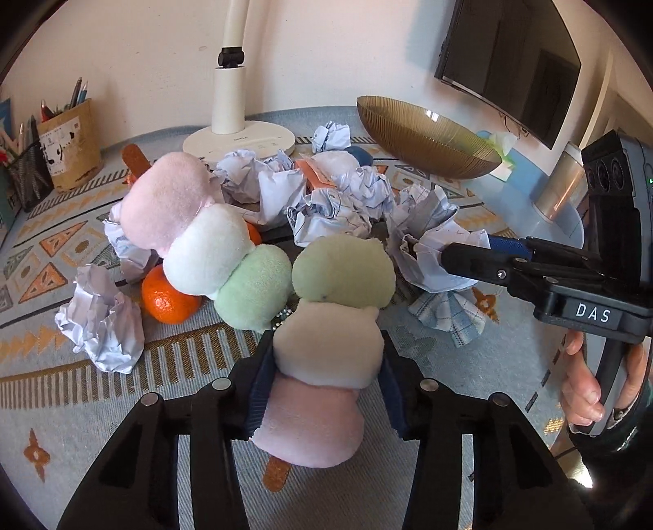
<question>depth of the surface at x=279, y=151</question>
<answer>21.9 centimeters.</answer>
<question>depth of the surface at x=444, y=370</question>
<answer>15.0 centimeters.</answer>
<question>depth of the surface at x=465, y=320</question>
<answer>16.4 centimeters.</answer>
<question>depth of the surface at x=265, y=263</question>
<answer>13.6 centimeters.</answer>
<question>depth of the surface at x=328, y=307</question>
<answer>10.4 centimeters.</answer>
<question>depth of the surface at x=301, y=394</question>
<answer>8.5 centimeters.</answer>
